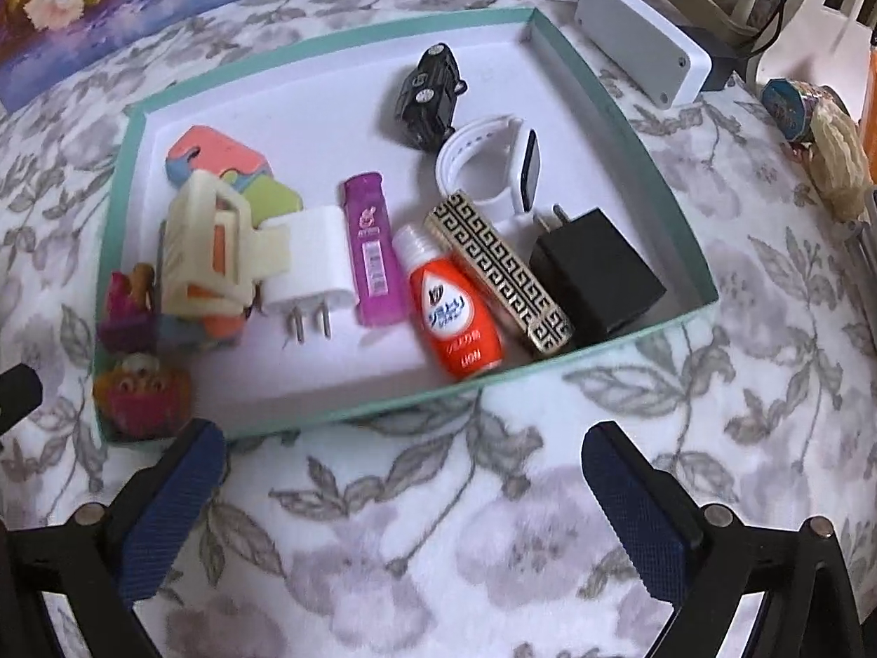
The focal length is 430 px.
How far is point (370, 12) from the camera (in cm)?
28.8
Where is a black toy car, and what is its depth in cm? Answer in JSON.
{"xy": [431, 97], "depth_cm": 20.4}
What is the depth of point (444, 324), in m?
0.175
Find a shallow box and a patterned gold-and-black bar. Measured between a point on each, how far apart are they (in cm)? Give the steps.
Shallow box: pixel (618, 123), depth ~ 20.7 cm
Patterned gold-and-black bar: pixel (497, 273), depth ~ 17.6 cm
Offset across the image ~ 12.1 cm
Depth offset = 20.7 - 17.6 = 3.1 cm
Total distance = sqrt(offset across the image**2 + depth offset**2) = sqrt(12.1**2 + 3.1**2) = 12.5 cm
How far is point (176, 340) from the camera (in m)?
0.163
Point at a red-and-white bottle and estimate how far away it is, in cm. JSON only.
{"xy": [455, 315], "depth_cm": 17.4}
